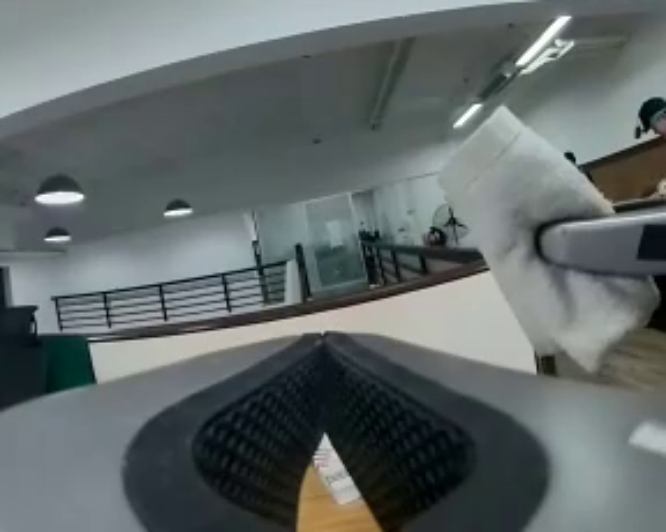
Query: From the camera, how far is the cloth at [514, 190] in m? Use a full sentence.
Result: Relative to the camera, the cloth at [514, 190] sits at a depth of 0.18 m.
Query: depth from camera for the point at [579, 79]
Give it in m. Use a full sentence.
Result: Looking through the camera, the point at [579, 79] is about 4.21 m away.
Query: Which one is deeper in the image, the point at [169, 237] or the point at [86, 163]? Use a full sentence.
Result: Out of the point at [86, 163] and the point at [169, 237], the one further from the camera is the point at [169, 237].
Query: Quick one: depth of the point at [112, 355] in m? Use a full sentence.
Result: Looking through the camera, the point at [112, 355] is about 1.44 m away.
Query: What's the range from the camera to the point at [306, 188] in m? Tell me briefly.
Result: The point at [306, 188] sits 5.64 m from the camera.
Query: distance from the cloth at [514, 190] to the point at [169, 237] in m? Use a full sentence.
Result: The vector from the cloth at [514, 190] to the point at [169, 237] has a length of 7.08 m.
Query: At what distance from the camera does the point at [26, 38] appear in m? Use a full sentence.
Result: The point at [26, 38] has a depth from the camera of 1.24 m.
